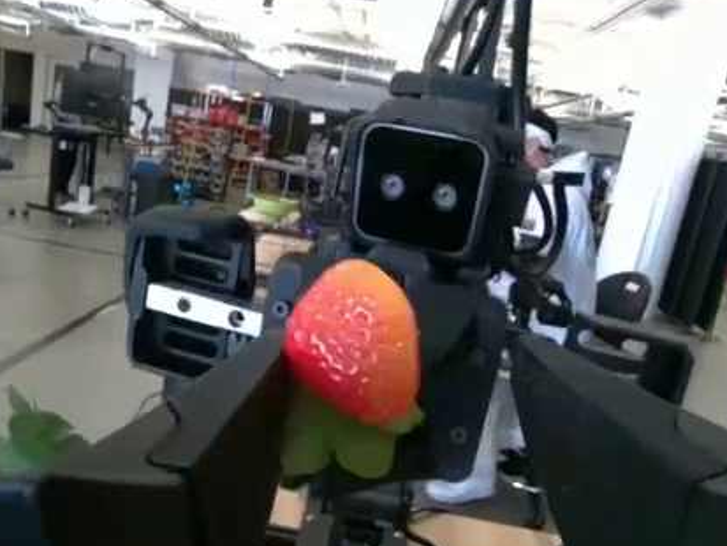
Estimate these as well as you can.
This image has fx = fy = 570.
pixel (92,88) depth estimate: 205.1 in
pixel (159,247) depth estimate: 8.0 in
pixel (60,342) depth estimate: 120.3 in
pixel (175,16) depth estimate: 196.2 in
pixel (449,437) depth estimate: 6.8 in
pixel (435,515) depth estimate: 28.8 in
